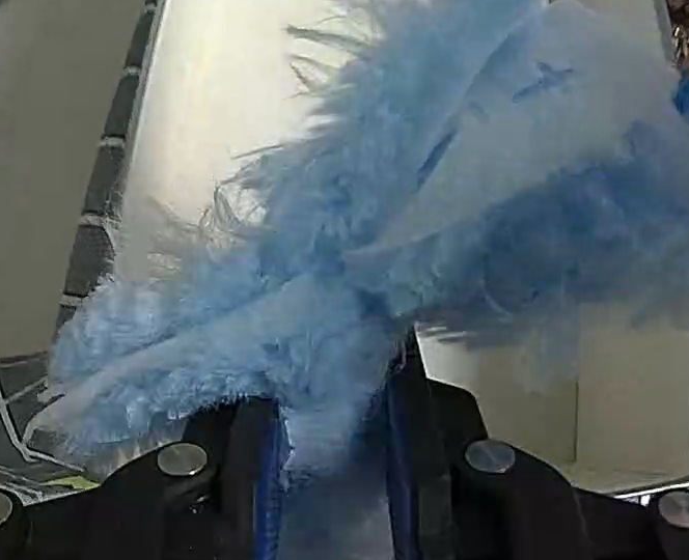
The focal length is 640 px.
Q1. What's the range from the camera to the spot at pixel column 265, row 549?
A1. approximately 3 in

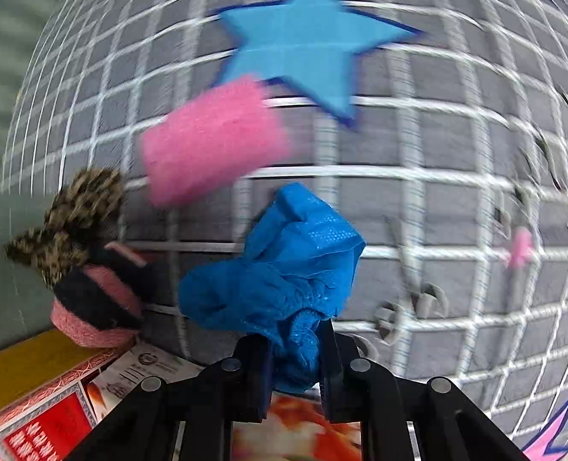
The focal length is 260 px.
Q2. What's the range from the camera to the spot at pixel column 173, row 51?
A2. approximately 5 in

